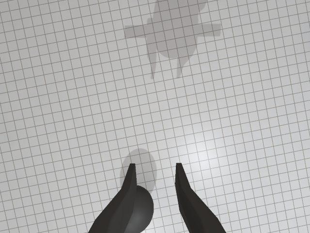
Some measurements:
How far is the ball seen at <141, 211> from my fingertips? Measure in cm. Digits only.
8.5

